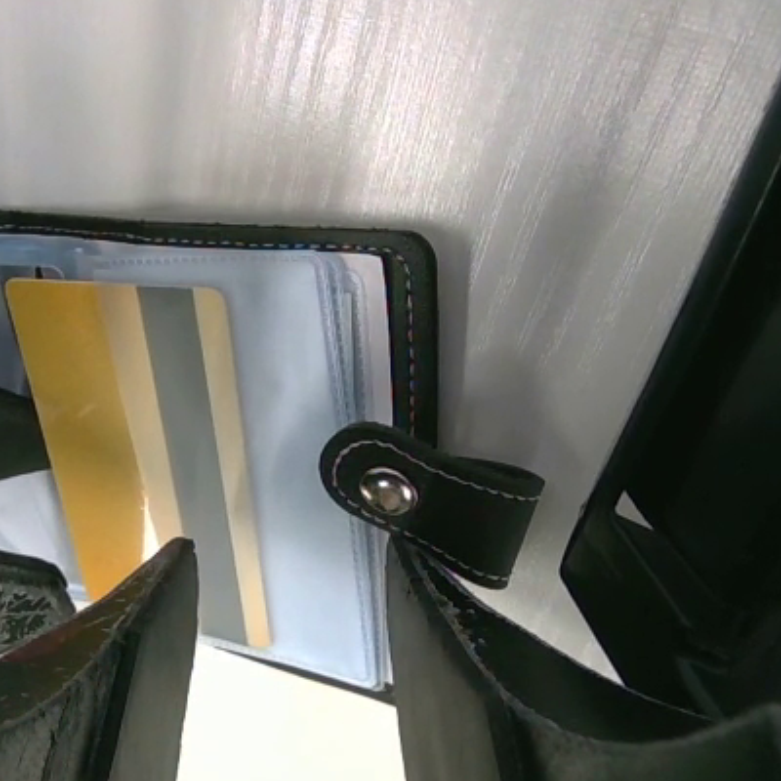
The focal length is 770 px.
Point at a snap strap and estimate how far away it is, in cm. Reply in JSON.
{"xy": [461, 510], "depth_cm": 12.4}
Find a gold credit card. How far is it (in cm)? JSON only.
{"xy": [127, 364], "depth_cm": 15.6}
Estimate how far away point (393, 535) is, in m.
0.139
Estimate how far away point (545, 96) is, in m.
0.110
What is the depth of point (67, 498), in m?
0.182
